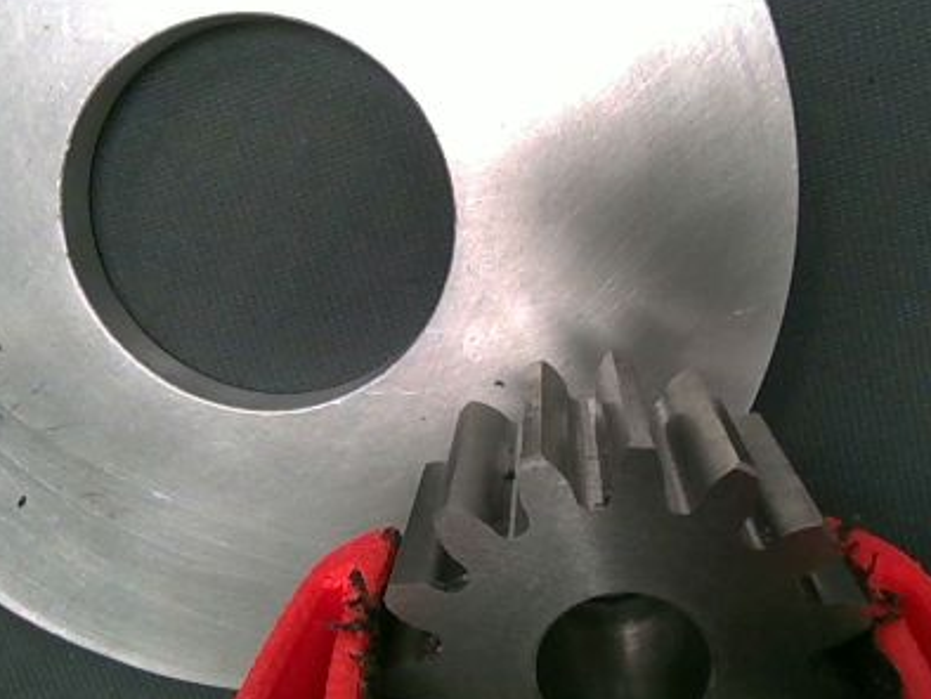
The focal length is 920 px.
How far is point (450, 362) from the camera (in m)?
0.119
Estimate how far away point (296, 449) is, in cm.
12.3
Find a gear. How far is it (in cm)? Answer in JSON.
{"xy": [622, 589], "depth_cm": 7.5}
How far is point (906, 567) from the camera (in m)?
0.078
